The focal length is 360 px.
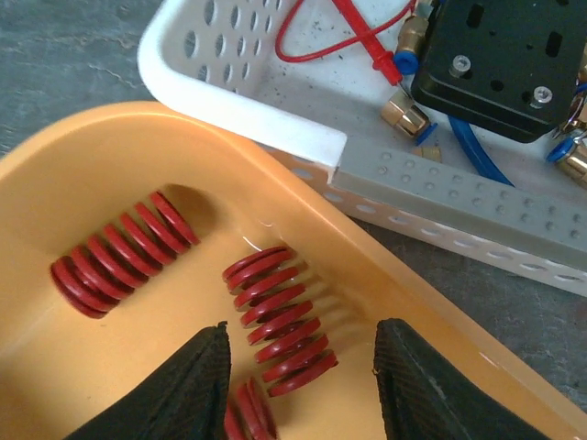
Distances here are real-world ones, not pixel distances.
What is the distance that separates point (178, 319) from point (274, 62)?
0.139 meters

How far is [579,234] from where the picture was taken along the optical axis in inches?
3.41

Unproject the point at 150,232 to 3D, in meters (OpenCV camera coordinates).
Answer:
(-0.057, 0.006, 0.144)

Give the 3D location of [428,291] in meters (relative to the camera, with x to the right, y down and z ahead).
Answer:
(0.039, 0.021, 0.100)

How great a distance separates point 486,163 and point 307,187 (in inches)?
4.53

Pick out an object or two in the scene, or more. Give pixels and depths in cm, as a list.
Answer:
- large spring [278, 318]: 13.2 cm
- tray [83, 174]: 12.2 cm

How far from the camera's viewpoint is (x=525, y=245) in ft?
0.303

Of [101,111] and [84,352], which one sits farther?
[84,352]

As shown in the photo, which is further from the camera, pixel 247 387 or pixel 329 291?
pixel 329 291

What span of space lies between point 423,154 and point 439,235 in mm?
48

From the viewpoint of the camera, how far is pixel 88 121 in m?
0.108

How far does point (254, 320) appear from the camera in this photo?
0.135 metres

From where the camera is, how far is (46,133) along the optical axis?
0.348ft

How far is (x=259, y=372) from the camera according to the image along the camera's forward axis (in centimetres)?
15.1

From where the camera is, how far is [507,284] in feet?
0.541

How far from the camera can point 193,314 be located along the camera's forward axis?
0.510 feet

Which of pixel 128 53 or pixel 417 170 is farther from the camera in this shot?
pixel 128 53
